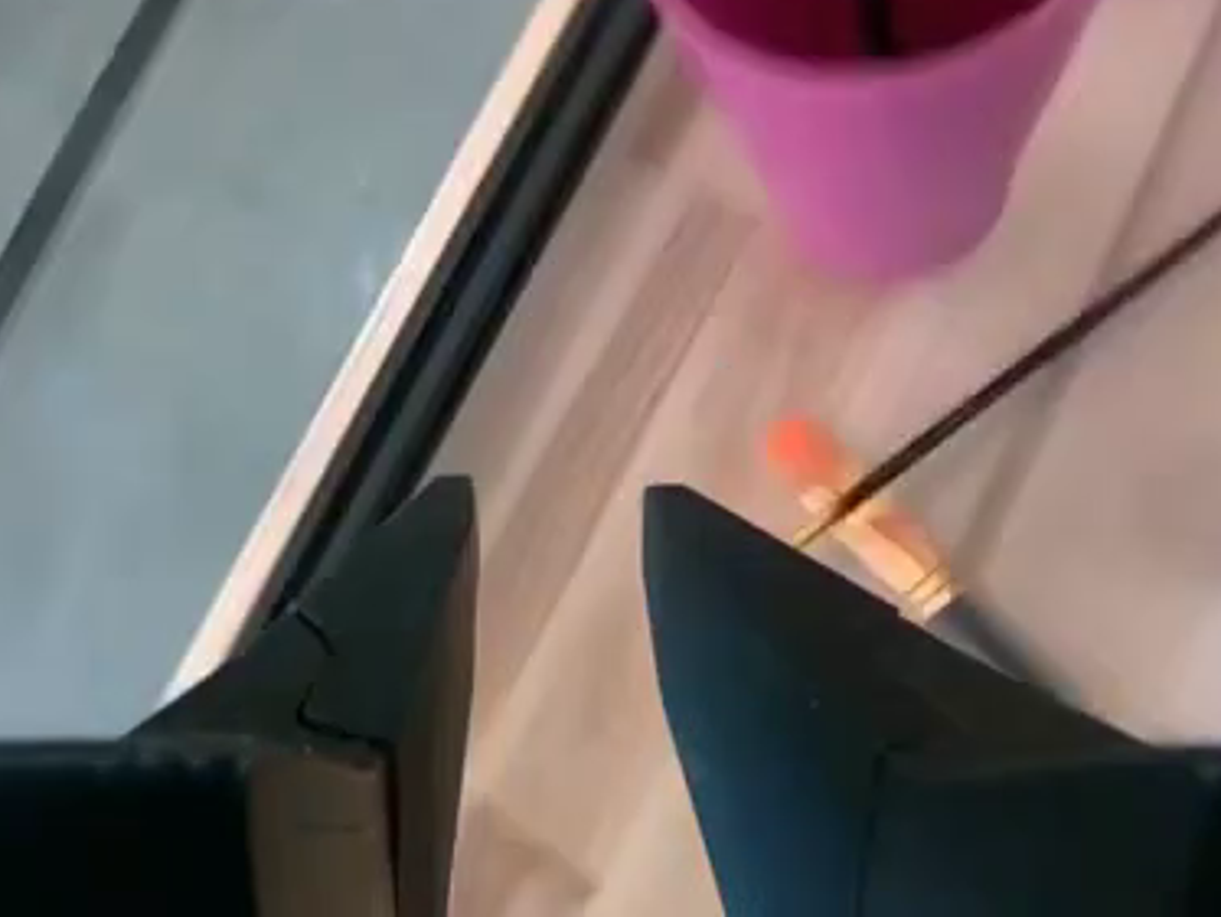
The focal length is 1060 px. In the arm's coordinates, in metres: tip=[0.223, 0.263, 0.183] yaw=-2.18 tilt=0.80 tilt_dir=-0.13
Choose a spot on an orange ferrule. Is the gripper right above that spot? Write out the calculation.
Orange ferrule: at (853, 530)
Spot straight below the gripper: (814, 635)
Offset right in the image ≈ 0.012 m
Offset up in the image ≈ 0.024 m
Image right, in the arm's axes = (cos(yaw), sin(yaw)) = (cos(-2.18), sin(-2.18)) = (-0.572, -0.820)
Image up, in the arm's axes = (-sin(yaw), cos(yaw)) = (0.820, -0.572)
Move = offset right × image right + offset up × image up = 0.012 × (-0.572, -0.820) + 0.024 × (0.820, -0.572) = (0.013, -0.024) m
Goal = tip + move = (0.223, 0.263) + (0.013, -0.024) = (0.236, 0.239) m
Length of the move = √(0.013² + (-0.024)²) = 0.027 m
Lined up (within 0.02 m)? 0.027 ≥ 0.02, so no
